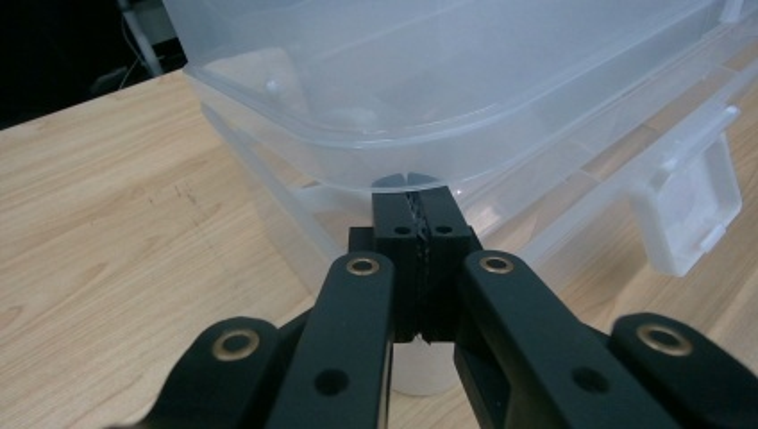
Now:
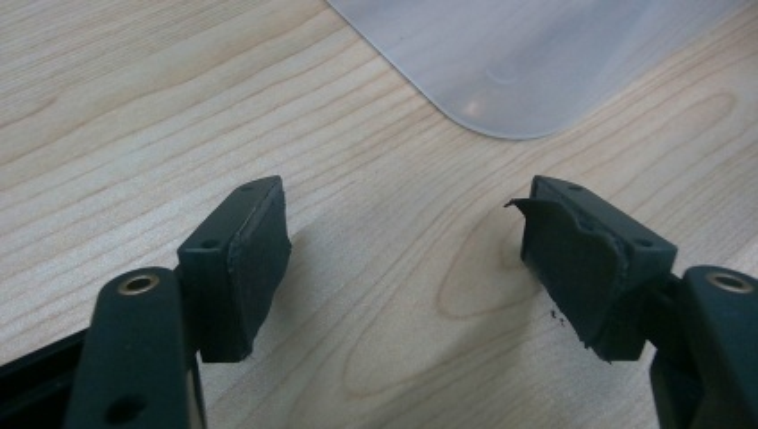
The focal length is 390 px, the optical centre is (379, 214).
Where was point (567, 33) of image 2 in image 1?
hidden
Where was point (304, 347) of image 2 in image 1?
out of view
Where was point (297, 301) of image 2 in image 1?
out of view
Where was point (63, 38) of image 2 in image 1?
[147, 326]
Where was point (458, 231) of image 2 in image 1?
out of view
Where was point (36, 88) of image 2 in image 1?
[129, 366]
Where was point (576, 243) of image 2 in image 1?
on the gripper
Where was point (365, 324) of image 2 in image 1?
out of view
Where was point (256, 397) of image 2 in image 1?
out of view
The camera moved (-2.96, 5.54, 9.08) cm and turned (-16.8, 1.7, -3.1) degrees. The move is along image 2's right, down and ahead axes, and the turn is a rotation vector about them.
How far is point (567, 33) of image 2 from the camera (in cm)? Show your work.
Match in image 1: hidden, so can't triangulate
Depth by eye ~ 14.5 cm
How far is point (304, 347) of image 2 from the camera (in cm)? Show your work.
Match in image 1: out of view, so can't triangulate
Depth by eye ~ 9.9 cm
